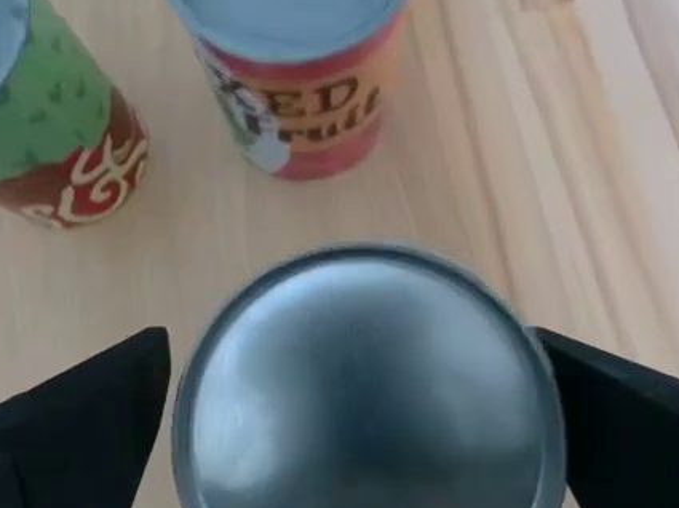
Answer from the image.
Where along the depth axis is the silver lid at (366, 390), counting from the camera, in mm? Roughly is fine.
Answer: about 85 mm
